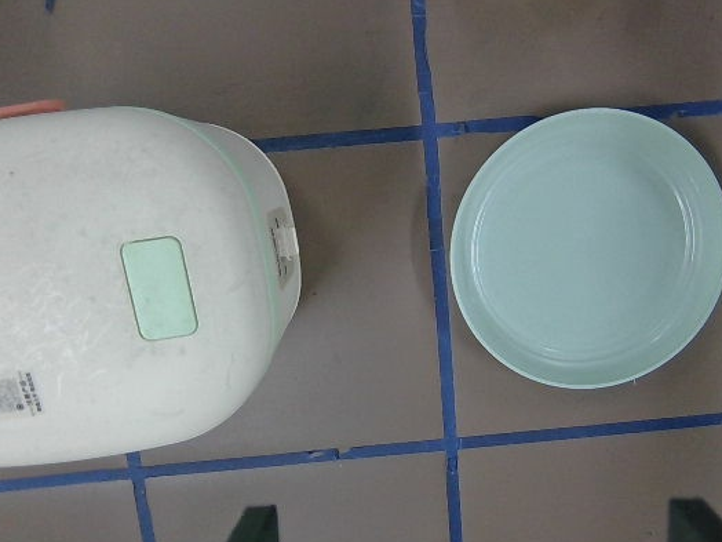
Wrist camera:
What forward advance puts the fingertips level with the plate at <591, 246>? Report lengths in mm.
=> 311
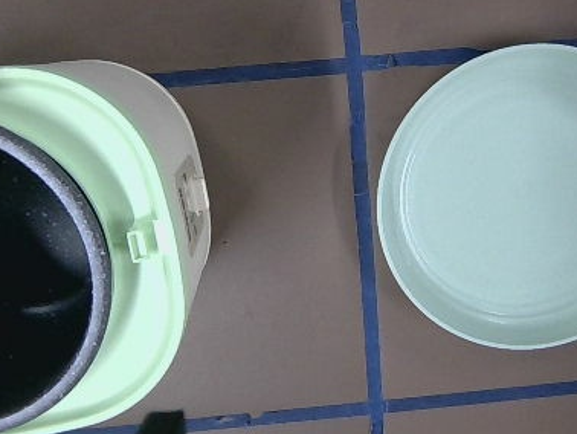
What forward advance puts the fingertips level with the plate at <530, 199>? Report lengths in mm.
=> 307
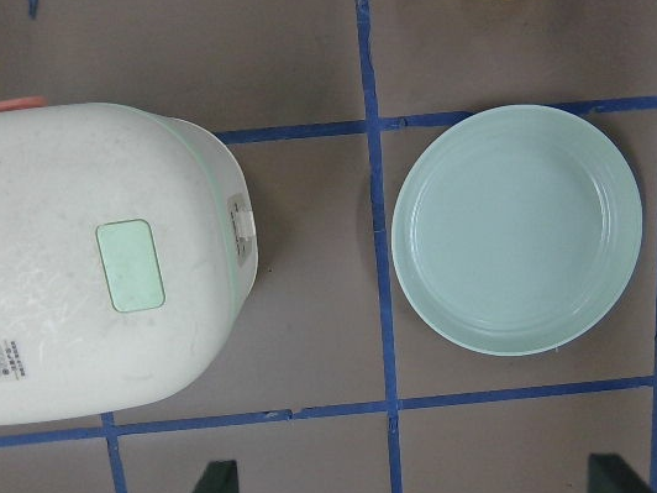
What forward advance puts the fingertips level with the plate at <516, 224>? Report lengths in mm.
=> 311
